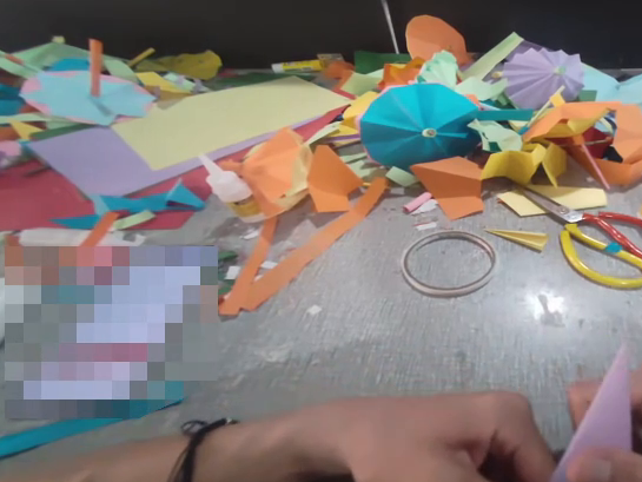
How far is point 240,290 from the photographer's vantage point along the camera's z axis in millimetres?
398

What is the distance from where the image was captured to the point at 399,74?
0.51m

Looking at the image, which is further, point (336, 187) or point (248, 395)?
point (336, 187)

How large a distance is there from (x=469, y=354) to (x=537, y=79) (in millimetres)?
438

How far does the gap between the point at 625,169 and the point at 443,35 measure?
466mm

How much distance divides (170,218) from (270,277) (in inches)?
7.01

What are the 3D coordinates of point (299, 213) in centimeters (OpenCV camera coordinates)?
(-2.0, -4.0, 45.6)

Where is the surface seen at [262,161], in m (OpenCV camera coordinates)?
(-0.051, -0.102, 0.410)

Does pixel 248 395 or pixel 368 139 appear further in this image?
pixel 368 139

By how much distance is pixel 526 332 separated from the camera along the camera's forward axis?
27.1cm

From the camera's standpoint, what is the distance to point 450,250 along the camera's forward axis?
0.35 m

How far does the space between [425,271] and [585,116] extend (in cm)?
25.4

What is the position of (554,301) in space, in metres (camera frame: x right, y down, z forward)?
(0.181, 0.071, 0.278)

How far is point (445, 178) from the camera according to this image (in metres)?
0.39

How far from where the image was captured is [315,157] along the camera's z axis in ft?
1.35

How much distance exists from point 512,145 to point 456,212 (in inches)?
4.81

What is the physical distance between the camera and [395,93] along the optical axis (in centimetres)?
39.1

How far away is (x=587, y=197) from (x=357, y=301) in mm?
267

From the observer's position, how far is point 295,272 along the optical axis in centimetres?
39.5

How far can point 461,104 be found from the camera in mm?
382
